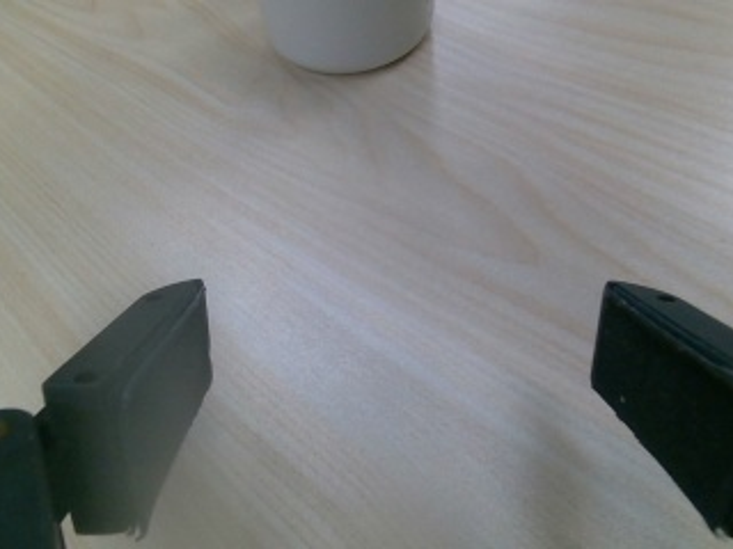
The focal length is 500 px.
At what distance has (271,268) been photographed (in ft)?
0.50

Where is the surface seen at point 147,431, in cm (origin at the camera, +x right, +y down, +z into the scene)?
(-3.2, 2.3, 7.1)

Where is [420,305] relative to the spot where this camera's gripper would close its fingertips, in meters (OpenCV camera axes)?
(0.009, 0.002, 0.029)

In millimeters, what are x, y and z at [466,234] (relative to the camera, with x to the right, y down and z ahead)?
(30, -12, 153)

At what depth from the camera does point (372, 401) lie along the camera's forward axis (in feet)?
0.42

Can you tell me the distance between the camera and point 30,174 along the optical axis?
0.599 feet

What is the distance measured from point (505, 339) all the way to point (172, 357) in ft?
0.29

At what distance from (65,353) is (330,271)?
0.265ft

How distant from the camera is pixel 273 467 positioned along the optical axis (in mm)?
122

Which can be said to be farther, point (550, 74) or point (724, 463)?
point (550, 74)

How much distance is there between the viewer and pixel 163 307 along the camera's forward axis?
0.277 feet

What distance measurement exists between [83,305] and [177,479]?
64 mm

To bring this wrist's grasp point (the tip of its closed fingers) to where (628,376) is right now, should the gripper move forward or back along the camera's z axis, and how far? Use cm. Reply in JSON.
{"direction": "back", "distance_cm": 2.5}

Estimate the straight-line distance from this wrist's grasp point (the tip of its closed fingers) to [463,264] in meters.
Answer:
0.04

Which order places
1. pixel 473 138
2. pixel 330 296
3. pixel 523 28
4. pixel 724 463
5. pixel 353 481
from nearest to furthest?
pixel 724 463 → pixel 353 481 → pixel 330 296 → pixel 473 138 → pixel 523 28

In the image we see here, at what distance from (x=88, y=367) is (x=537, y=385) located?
0.10 metres

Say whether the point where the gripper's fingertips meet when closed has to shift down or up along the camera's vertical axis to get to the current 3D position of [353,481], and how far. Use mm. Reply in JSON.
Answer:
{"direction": "down", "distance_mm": 43}

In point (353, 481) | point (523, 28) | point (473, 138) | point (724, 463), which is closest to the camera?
point (724, 463)

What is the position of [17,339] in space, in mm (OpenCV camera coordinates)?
(-104, 19, 145)

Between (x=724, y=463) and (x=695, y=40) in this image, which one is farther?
(x=695, y=40)

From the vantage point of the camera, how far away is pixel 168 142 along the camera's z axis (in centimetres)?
18.5

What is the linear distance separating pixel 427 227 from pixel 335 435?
0.07 meters

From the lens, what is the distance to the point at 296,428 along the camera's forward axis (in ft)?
0.41

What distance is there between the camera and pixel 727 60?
0.604 feet

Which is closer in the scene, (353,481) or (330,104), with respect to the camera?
(353,481)

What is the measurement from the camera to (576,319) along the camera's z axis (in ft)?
0.45
